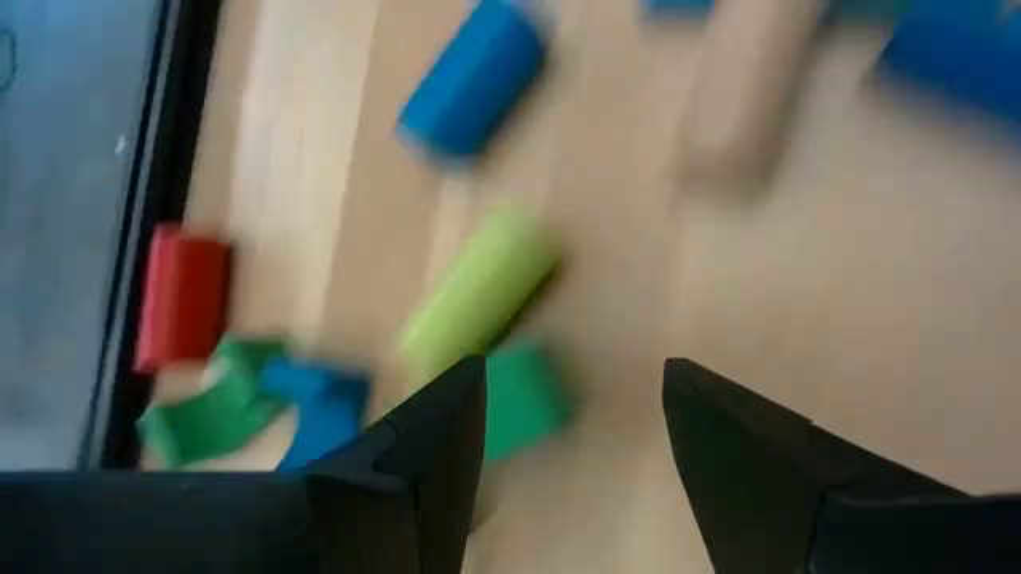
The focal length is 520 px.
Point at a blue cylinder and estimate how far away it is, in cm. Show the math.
Position in the image: (471, 78)
Endpoints: (440, 52), (518, 105)
Apparent size = √((518 - 440)² + (105 - 52)²) = 94 px
True size ≈ 3.3 cm
Depth = focal length · true size / apparent size = 520 · 3.3 / 94 = 18.3 cm
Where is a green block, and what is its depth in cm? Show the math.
Position in the image: (522, 397)
Endpoints: (529, 340), (529, 445)
Apparent size = 445 - 340 = 105 px
True size ≈ 3.1 cm
Depth = focal length · true size / apparent size = 520 · 3.1 / 105 = 15.4 cm
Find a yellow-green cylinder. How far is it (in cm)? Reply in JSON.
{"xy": [477, 287], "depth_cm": 16.7}
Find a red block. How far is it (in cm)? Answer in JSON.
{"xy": [181, 295], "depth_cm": 22.5}
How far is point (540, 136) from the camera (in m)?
0.193
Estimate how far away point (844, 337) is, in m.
0.152
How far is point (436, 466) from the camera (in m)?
0.069
